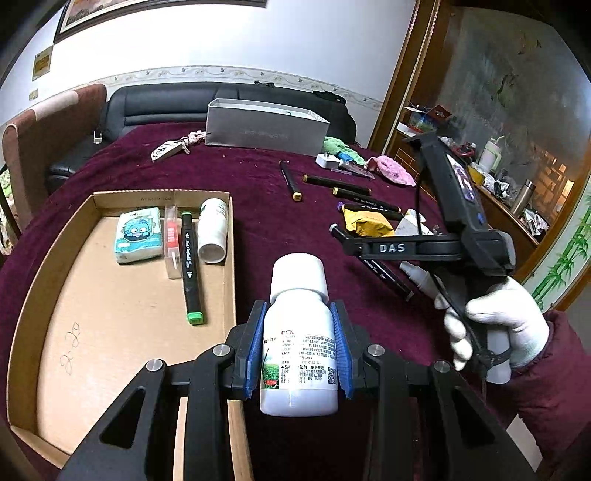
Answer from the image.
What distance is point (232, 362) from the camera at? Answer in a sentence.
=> The distance from the camera to point (232, 362) is 7.4 centimeters.
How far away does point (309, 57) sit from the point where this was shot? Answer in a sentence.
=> From the viewpoint of this photo, point (309, 57) is 123.1 centimeters away.
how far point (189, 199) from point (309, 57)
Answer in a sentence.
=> A string stretched from point (189, 199) to point (309, 57) would measure 169.3 centimeters.
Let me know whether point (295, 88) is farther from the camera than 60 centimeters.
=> Yep
